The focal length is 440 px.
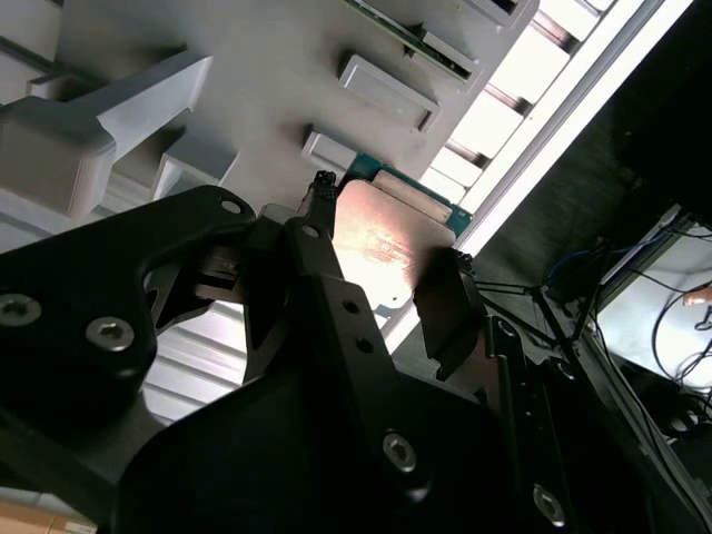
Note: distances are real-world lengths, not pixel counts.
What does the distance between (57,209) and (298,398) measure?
0.389ft

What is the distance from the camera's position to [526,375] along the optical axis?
100mm

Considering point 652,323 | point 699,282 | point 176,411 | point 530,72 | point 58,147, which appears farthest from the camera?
point 652,323

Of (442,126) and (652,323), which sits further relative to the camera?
(652,323)

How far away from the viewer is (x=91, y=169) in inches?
5.35

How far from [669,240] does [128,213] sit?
1.336 metres

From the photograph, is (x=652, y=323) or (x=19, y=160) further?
(x=652, y=323)

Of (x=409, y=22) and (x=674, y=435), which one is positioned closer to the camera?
(x=409, y=22)

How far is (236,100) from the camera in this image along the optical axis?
0.844 ft

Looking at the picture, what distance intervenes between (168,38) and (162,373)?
27.9 cm

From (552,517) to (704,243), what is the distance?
1373mm

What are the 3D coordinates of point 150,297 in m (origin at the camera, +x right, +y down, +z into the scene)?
(-0.041, 0.007, 0.088)

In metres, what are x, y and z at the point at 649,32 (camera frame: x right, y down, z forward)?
(0.163, -0.129, 0.242)

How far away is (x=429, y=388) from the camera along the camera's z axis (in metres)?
0.087

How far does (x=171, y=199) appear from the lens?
9.8cm

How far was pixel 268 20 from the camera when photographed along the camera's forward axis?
9.21 inches

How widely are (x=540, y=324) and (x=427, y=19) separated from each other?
4.030 ft

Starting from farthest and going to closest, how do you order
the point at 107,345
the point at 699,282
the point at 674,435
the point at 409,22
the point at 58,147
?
the point at 674,435, the point at 699,282, the point at 409,22, the point at 58,147, the point at 107,345

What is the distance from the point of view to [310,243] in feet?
0.340

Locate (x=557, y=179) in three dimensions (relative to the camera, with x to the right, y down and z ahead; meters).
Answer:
(0.545, -0.228, 1.176)

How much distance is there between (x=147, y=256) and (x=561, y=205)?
1.301 m

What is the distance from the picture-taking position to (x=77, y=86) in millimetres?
241

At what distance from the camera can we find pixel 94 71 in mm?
249
